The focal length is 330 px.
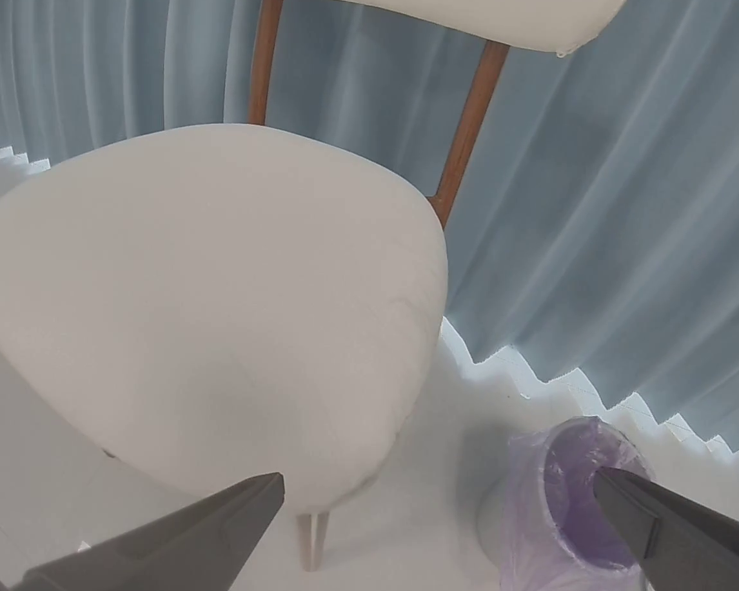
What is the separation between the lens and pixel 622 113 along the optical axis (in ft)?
1.141

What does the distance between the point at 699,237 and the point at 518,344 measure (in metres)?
0.477

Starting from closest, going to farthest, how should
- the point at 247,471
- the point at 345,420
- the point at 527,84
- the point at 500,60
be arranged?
the point at 247,471 → the point at 345,420 → the point at 500,60 → the point at 527,84

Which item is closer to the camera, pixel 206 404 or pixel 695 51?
pixel 206 404

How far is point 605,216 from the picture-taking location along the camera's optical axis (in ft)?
1.675

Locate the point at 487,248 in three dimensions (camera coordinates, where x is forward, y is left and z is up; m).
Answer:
(0.645, -0.237, 0.098)

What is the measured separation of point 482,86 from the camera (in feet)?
1.064

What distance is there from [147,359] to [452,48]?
0.557m

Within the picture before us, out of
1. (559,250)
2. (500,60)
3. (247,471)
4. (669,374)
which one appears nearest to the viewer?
(247,471)

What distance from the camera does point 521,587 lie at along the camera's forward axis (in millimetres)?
300

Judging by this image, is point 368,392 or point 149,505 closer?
point 368,392

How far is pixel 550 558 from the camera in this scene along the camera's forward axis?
28.1cm

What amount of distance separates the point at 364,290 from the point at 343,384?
0.070m

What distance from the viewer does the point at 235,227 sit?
0.242 metres

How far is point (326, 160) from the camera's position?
353mm

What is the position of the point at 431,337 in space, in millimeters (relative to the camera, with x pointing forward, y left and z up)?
(216, -41, -28)

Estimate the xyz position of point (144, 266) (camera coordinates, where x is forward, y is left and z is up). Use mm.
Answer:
(201, 146, 19)

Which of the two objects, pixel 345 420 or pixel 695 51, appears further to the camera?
pixel 695 51

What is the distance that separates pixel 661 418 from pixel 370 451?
38.09 inches

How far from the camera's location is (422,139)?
0.556 metres

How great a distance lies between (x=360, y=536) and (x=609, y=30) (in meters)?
0.866

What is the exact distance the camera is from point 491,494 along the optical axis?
53.6cm

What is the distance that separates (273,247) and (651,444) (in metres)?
1.015
